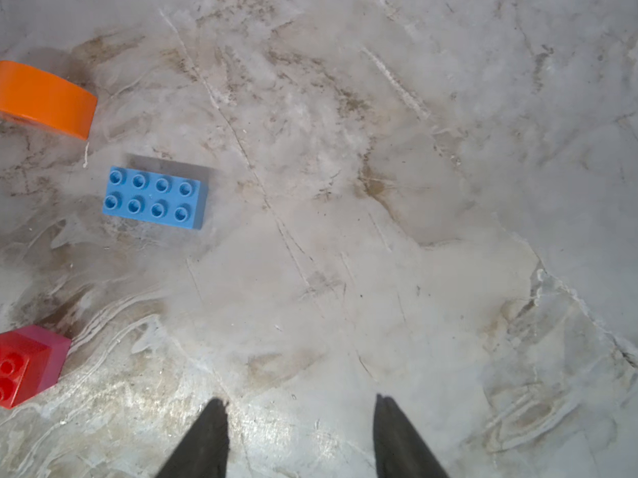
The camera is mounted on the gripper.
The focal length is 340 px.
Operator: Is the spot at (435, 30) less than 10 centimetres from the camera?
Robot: No.
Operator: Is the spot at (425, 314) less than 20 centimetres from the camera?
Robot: No.
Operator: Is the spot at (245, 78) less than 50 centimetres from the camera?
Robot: Yes.
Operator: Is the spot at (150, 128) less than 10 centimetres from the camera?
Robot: No.
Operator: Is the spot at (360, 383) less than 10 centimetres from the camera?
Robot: No.
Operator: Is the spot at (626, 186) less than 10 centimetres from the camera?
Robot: No.
